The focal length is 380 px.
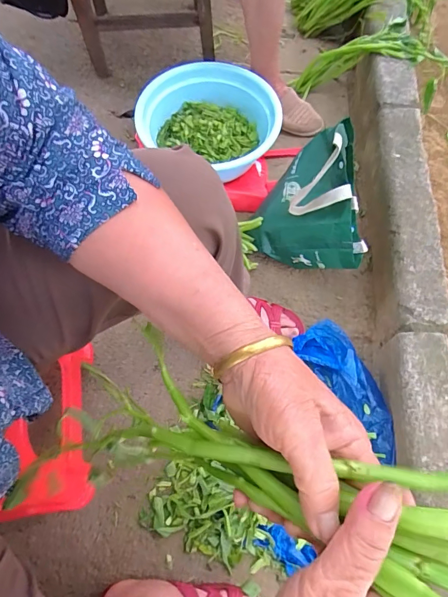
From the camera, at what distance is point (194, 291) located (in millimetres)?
255

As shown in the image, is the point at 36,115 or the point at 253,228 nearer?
the point at 36,115

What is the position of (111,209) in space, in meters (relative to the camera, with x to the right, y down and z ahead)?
(-0.076, -0.060, 0.259)

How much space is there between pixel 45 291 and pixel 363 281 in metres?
0.653

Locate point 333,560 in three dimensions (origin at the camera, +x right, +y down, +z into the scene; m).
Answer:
(0.053, 0.126, 0.185)

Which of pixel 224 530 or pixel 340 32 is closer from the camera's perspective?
pixel 224 530

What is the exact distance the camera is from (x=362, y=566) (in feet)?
0.591

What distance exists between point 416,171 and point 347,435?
70.9 centimetres

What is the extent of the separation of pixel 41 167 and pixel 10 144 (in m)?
0.022

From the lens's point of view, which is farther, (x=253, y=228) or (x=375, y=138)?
(x=375, y=138)

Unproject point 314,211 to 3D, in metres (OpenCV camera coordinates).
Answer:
(0.164, -0.159, 0.701)

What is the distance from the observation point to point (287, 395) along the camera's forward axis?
217 mm

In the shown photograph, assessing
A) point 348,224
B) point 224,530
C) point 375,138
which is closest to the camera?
point 224,530

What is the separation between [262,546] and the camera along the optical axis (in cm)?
61.2

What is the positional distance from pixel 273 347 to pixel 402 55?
970 millimetres

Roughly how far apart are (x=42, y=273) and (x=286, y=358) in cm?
22.2

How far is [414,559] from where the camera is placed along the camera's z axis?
0.200m

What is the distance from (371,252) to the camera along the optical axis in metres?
0.816

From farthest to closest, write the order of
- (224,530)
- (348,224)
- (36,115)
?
(348,224) → (224,530) → (36,115)

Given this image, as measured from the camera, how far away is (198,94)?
91.5 centimetres

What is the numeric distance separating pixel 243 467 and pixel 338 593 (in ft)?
0.265

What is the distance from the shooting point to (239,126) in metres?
0.920

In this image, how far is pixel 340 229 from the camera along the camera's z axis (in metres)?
0.687
